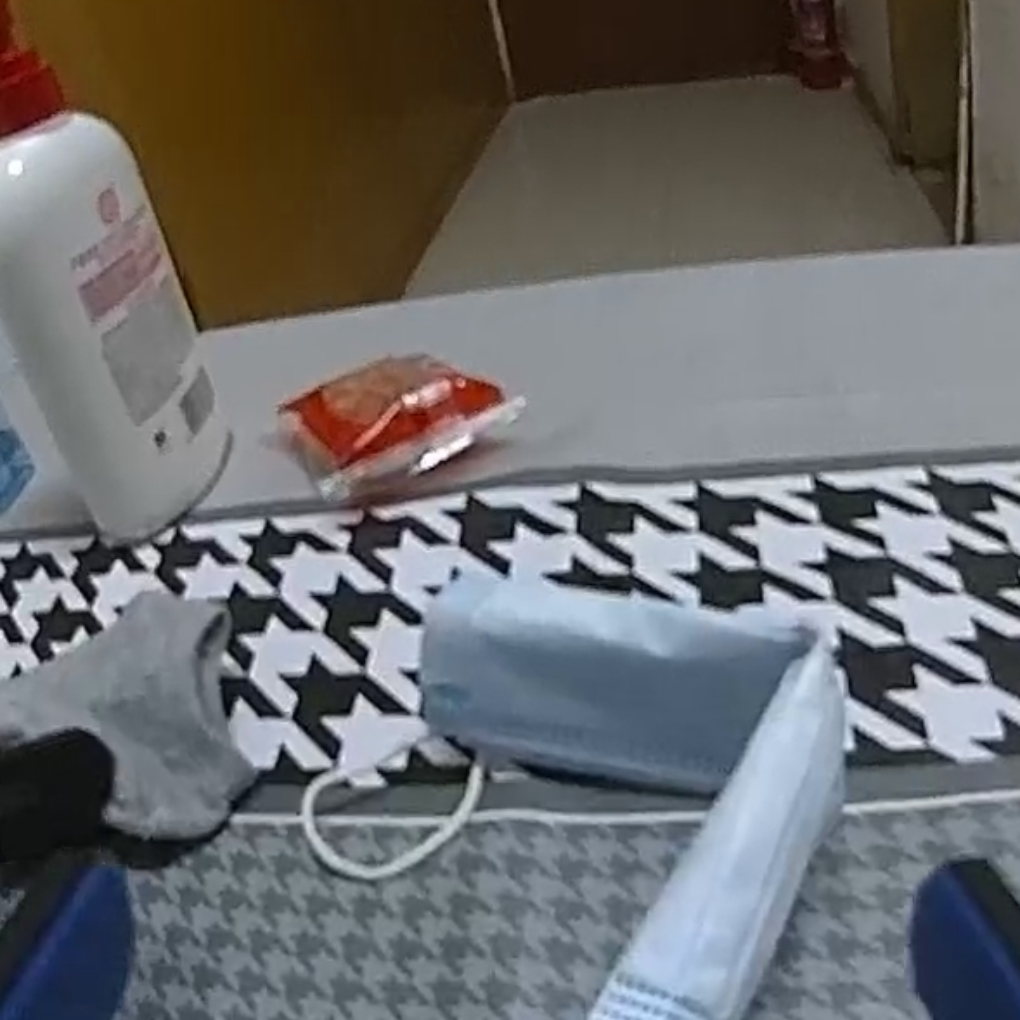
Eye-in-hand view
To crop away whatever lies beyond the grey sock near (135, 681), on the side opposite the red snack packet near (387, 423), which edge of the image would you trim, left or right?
left
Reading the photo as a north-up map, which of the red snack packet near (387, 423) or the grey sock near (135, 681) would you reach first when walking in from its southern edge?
the grey sock
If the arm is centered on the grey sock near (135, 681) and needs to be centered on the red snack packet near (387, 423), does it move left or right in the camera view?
right
